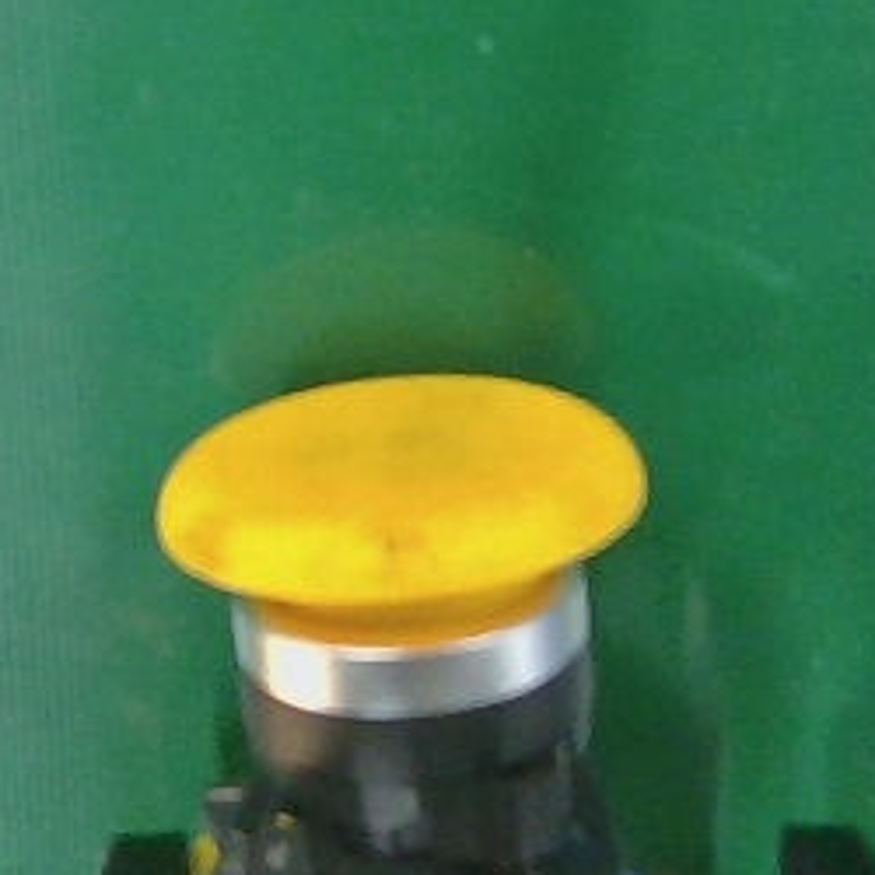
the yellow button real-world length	1.5 in.
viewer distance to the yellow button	5.0 in.
